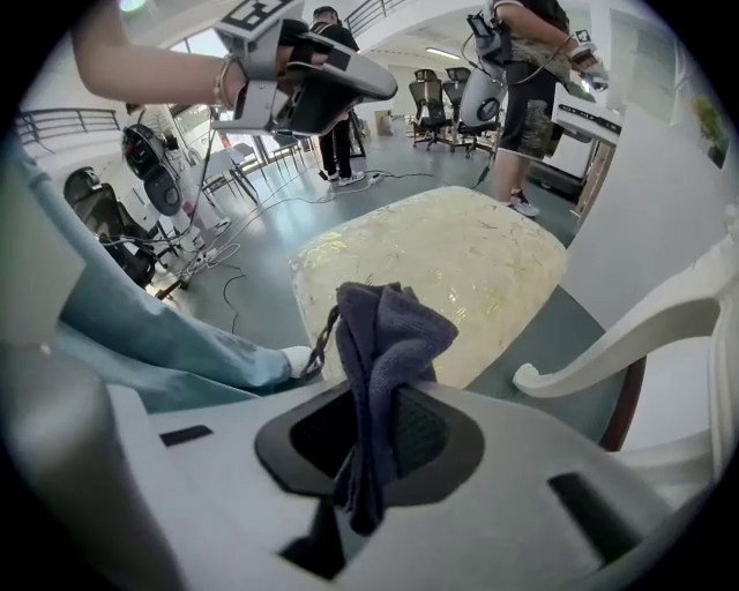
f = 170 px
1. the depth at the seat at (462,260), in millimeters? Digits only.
165
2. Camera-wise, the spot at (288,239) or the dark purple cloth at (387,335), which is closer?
dark purple cloth at (387,335)
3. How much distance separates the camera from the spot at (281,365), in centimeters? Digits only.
49.3
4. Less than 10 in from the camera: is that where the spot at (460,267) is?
yes
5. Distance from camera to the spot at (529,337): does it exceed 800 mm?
no
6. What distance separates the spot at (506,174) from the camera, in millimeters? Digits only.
715
